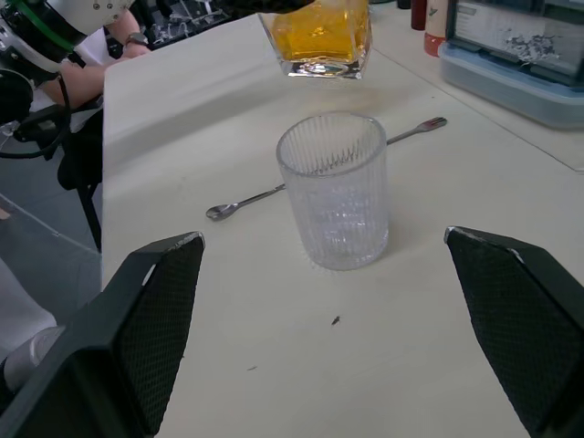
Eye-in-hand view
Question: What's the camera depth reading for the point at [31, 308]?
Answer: 0.922 m

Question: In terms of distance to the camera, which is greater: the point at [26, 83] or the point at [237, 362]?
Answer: The point at [26, 83]

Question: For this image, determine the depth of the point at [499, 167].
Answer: 0.306 m

